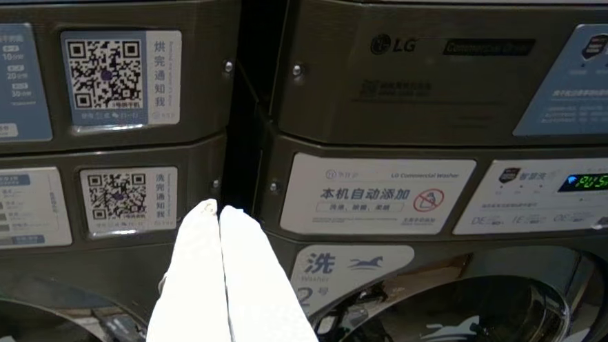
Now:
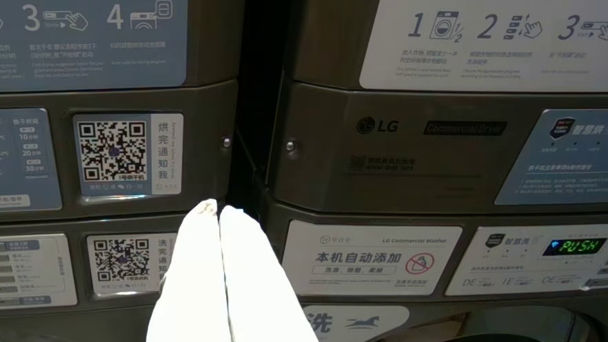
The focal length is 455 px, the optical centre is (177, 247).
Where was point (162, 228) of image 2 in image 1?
[159, 162]
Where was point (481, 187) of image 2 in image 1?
[500, 116]
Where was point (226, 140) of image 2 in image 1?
[228, 64]
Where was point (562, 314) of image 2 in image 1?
[568, 254]
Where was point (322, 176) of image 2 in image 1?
[330, 103]
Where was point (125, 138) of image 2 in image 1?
[119, 60]
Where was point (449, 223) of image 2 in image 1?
[462, 156]
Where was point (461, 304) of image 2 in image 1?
[468, 243]
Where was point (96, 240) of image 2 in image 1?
[90, 174]
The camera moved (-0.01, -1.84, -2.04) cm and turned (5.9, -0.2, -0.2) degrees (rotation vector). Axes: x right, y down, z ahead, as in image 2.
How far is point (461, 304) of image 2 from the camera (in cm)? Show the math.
Same point in image 1: (468, 243)
Lens distortion: small
Corrected for the turn = (468, 243) rotated by (-5.9, 0.2, 0.2) degrees = (472, 291)
Disparity in y = 291 - 304 = -13 px
Pixels from centre = 291 - 247 = 44 px
Depth = (focal length * move down - pixels from centre * move ahead) / disparity = (455 * (-1.84) - 44 * (-2.04)) / (-13) = (-837.2 - (-89.76)) / (-13) = -747.44 / (-13) = 57.5 cm
